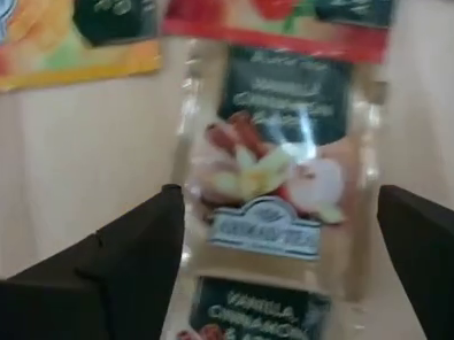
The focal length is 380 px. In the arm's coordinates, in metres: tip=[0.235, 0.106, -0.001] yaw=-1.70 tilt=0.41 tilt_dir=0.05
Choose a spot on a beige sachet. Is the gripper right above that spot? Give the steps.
Beige sachet: pixel (275, 185)
Going straight down, the gripper lands at: (283, 197)
Offset right in the image ≈ -0.002 m
Offset up in the image ≈ 0.003 m
Image right, in the arm's axes = (cos(yaw), sin(yaw)) = (cos(-1.70), sin(-1.70)) = (-0.129, -0.992)
Image up, in the arm's axes = (-sin(yaw), cos(yaw)) = (0.992, -0.129)
Move = offset right × image right + offset up × image up = -0.002 × (-0.129, -0.992) + 0.003 × (0.992, -0.129) = (0.003, 0.002) m
Goal = tip + move = (0.235, 0.106) + (0.003, 0.002) = (0.238, 0.108) m
Length of the move = √(0.003² + 0.002²) = 0.004 m
Lined up (within 0.02 m)? 0.004 < 0.02, so yes
